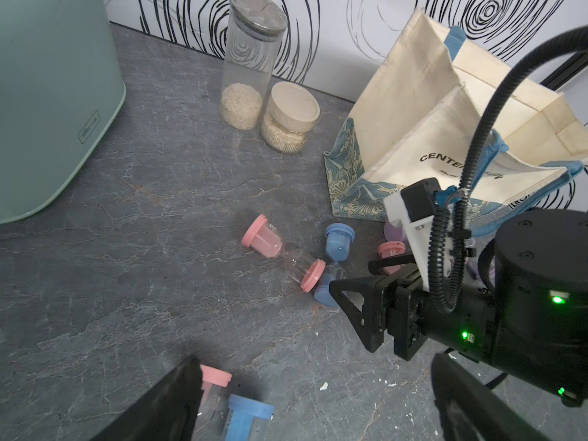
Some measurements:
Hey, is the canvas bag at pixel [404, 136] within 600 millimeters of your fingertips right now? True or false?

true

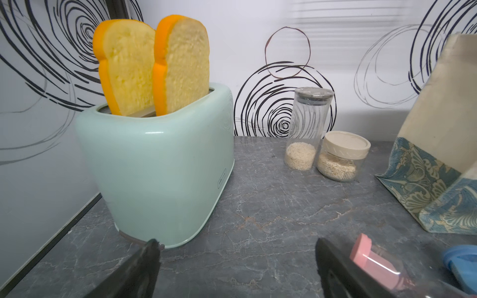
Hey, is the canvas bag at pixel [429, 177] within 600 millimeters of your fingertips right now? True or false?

true

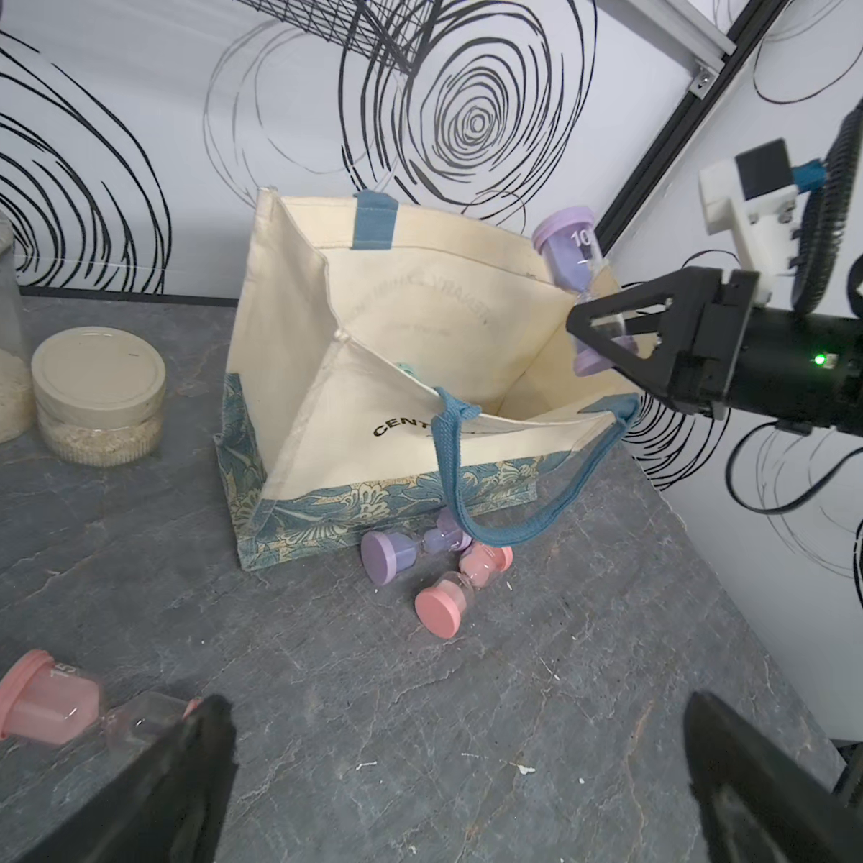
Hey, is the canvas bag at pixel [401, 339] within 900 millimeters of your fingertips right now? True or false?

true

